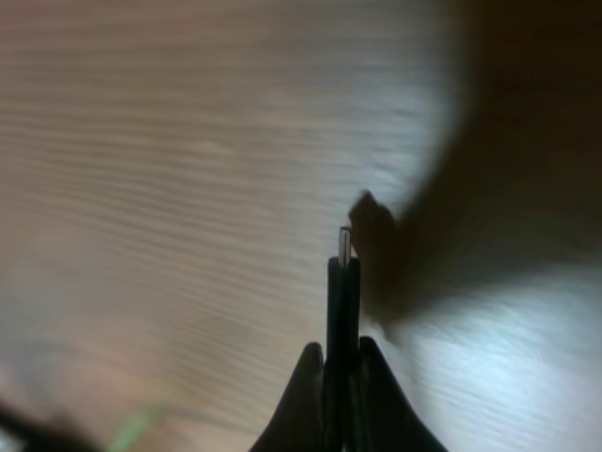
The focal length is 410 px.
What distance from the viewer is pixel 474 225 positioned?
7.2cm

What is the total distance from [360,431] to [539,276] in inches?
1.65

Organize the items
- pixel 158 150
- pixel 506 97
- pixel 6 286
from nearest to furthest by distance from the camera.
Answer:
1. pixel 506 97
2. pixel 158 150
3. pixel 6 286

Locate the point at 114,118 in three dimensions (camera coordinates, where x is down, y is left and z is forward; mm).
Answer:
(-28, 48, 108)

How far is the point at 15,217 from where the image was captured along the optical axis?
0.179 m

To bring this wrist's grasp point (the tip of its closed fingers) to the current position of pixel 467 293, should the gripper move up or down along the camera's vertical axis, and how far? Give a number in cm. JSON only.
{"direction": "up", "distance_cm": 2.1}

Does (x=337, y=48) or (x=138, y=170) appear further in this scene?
(x=138, y=170)

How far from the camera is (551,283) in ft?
0.230

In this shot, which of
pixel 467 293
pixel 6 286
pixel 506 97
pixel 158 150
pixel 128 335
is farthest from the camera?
pixel 6 286

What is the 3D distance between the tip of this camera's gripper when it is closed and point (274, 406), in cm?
6.9

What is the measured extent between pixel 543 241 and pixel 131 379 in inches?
8.61

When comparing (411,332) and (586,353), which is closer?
(586,353)

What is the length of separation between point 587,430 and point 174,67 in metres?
0.119

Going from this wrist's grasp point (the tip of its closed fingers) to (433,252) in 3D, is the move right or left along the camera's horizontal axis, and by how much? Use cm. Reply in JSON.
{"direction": "right", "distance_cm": 2.0}

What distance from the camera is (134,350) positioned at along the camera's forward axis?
0.637 ft

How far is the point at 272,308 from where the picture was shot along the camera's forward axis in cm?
11.9

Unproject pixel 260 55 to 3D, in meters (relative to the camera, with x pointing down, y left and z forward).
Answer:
(-0.032, 0.007, 0.076)

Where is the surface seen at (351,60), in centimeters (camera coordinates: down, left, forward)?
(-2.8, -0.9, 6.7)

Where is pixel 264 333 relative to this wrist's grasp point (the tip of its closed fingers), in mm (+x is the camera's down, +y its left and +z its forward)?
(-1, 18, 34)

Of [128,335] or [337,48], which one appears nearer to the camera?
[337,48]

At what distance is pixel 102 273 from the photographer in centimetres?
16.5

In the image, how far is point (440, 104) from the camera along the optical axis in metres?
0.064

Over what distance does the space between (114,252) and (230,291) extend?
0.173 ft

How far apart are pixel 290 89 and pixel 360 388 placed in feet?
0.181

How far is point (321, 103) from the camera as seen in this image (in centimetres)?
7.5

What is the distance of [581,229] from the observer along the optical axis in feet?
0.206
